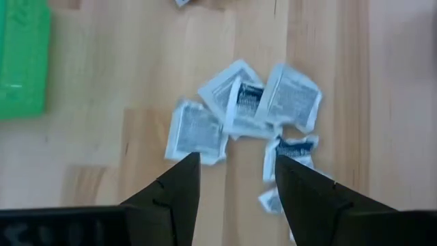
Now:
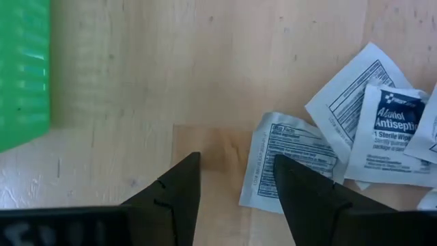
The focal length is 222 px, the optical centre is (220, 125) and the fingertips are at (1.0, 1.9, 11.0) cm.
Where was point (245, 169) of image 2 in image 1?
[168, 135]
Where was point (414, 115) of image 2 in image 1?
[257, 96]
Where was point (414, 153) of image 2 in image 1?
[259, 118]
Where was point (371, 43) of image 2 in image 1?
[240, 59]
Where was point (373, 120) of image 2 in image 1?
[236, 99]
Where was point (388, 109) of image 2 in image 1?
[244, 93]
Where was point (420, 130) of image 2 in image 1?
[261, 104]
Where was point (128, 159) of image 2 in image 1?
[94, 132]
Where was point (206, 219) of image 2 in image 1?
[142, 169]
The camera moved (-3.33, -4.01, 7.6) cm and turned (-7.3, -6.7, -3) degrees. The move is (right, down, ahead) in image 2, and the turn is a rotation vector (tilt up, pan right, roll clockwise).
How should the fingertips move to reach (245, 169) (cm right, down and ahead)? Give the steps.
In image 1: (168, 135)
Lens distortion: small
Without the rotation = (168, 135) rotated by (7.3, 6.7, 3) degrees = (195, 105)
Parallax in y = 105 - 169 = -64 px
Pixels from centre = 105 - 125 = -20 px
Depth = (focal length × move down - pixels from centre × move ahead) / parallax = (222 × (-4.01) - (-20) × 7.6) / (-64) = (-890.22 - (-152)) / (-64) = -738.22 / (-64) = 11.5 cm
Right of the camera = (x - centre x) × depth / focal length = (245 - 220) × 11.5 / 222 = 1.3 cm
Down from the camera = (y - centre y) × depth / focal length = (169 - 125) × 11.5 / 222 = 2.3 cm
Offset = (right, down, depth) - fingertips = (1.3, 2.3, 11.5) - (1.0, 1.9, 11.0) = (0.3, 0.4, 0.5) cm
If I closed now, would that point be between the fingertips? yes
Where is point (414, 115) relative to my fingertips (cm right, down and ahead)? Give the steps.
In image 1: (257, 96)
Lens distortion: small
Without the rotation = (257, 96) rotated by (7.3, 6.7, 3) degrees = (288, 68)
Parallax in x = 288 - 414 = -126 px
Pixels from centre = 288 - 220 = 68 px
Depth = (focal length × move right - pixels from centre × move ahead) / parallax = (222 × (-3.33) - 68 × 7.6) / (-126) = (-739.26 - 516.8) / (-126) = -1256.06 / (-126) = 10.0 cm
Right of the camera ≈ 8.9 cm
Down from the camera ≈ -0.5 cm
Offset = (right, down, depth) - fingertips = (8.9, -0.5, 10.0) - (1.0, 1.9, 11.0) = (7.9, -2.4, -1.0) cm
If I closed now, would that point be between the fingertips? no
